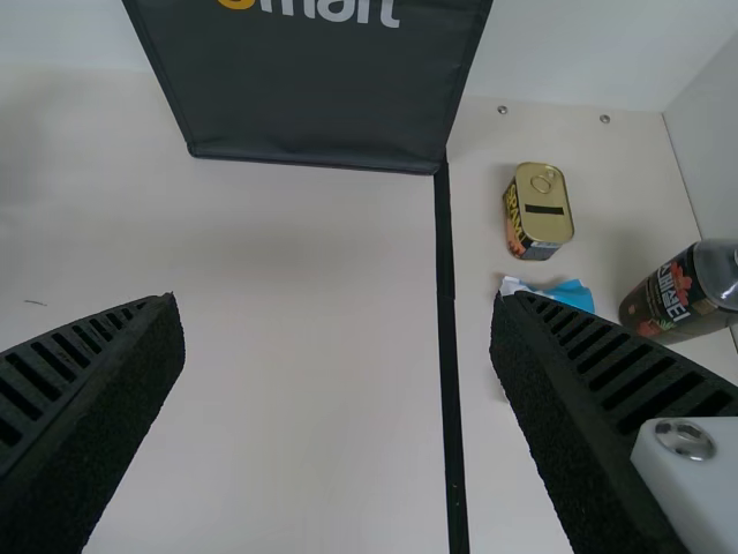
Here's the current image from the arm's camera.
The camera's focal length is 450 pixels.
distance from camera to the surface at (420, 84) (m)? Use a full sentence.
The surface at (420, 84) appears at a camera distance of 0.424 metres.
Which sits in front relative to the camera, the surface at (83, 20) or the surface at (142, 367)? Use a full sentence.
The surface at (83, 20) and the surface at (142, 367) differ in depth, and the closer of them is the surface at (142, 367).
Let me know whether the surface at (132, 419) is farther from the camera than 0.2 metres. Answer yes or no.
no
